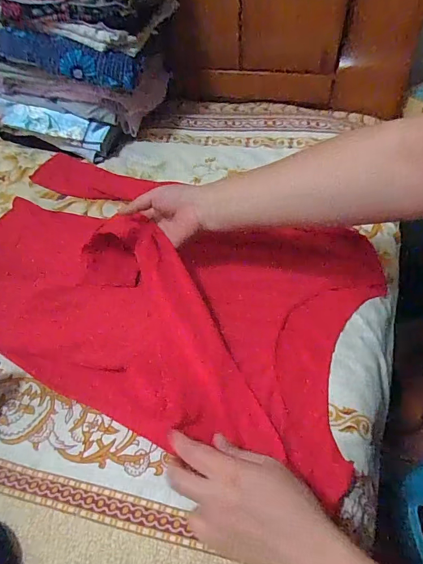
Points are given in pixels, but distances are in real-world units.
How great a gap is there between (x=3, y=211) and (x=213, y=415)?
19.57 inches

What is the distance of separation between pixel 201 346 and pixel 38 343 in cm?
20.3

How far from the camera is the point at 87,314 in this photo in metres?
0.47

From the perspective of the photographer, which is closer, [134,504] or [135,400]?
[134,504]

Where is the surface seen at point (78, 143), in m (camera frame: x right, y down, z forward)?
(-0.234, -0.243, 0.683)

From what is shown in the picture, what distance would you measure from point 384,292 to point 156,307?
0.931 ft

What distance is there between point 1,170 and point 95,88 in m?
0.23

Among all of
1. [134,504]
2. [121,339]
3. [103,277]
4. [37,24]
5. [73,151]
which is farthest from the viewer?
[73,151]

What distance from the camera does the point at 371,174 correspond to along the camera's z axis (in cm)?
35.2

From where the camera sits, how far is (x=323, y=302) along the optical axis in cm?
48.1

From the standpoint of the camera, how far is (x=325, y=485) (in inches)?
13.58

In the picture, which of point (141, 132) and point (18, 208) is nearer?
point (18, 208)

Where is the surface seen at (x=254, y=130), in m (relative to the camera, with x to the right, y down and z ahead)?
(0.074, -0.265, 0.711)

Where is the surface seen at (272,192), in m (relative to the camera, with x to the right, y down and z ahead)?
(0.062, -0.090, 0.406)

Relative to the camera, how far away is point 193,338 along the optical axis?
17.43 inches

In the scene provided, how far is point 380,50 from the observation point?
0.72 meters

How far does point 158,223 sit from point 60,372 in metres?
0.21

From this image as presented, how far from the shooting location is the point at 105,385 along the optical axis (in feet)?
1.34

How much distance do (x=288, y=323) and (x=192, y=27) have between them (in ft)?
1.93

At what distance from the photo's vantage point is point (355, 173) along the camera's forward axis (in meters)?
0.36

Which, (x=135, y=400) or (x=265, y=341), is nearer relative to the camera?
(x=135, y=400)

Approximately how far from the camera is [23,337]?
467mm

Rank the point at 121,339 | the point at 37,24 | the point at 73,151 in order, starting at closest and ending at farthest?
the point at 121,339 → the point at 37,24 → the point at 73,151
